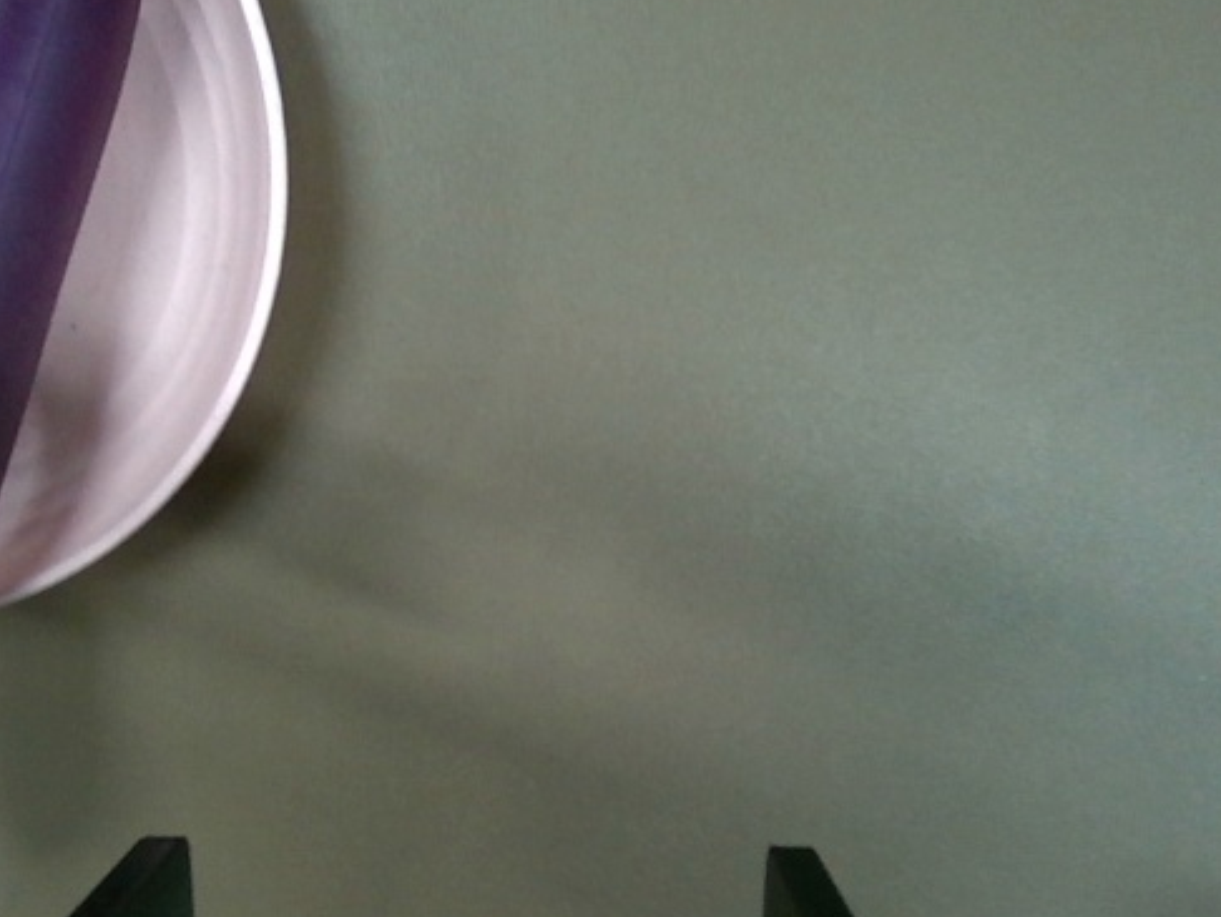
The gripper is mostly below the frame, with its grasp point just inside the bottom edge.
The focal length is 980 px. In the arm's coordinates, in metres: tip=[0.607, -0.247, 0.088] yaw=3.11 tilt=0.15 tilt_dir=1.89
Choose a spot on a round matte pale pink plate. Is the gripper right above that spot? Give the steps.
Round matte pale pink plate: at (162, 320)
Going straight down, the gripper lands at: (482, 694)
Gap right in the picture ≈ -0.070 m
Gap up in the picture ≈ 0.096 m
Picture right, in the arm's axes = (cos(yaw), sin(yaw)) = (cos(3.11), sin(3.11)) = (-1.000, 0.032)
Picture up, in the arm's axes = (-sin(yaw), cos(yaw)) = (-0.032, -1.000)
Move = gap right · picture right + gap up · picture up = -0.070 · (-1.000, 0.032) + 0.096 · (-0.032, -1.000) = (0.067, -0.098) m
New position = tip + move = (0.607, -0.247) + (0.067, -0.098) = (0.674, -0.345) m
Length of the move = √(0.067² + (-0.098)²) = 0.119 m
Lined up (within 0.02 m)? 0.119 ≥ 0.02, so no
